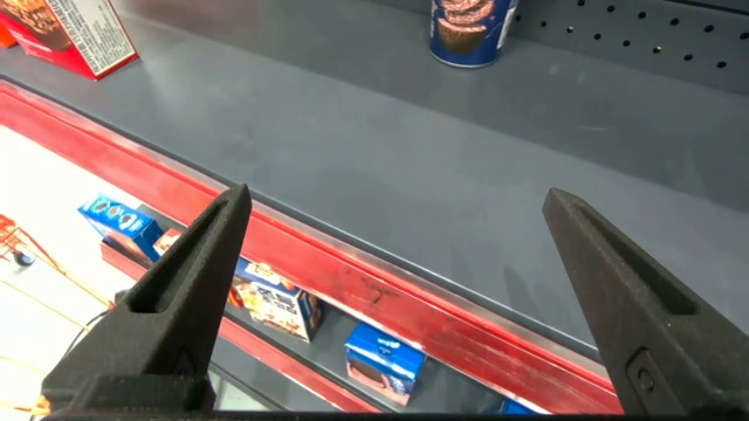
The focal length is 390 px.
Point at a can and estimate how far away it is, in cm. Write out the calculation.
Location: (469, 28)
Edges: (431, 33), (507, 33)
Size in pixels = 507 - 431 = 76 px
Real size ≈ 7.0 cm
Distance = focal length · real size / size in pixels = 390 · 7.0 / 76 = 35.9 cm
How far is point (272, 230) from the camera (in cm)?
27.8
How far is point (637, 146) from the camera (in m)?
0.331
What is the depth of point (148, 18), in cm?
40.5
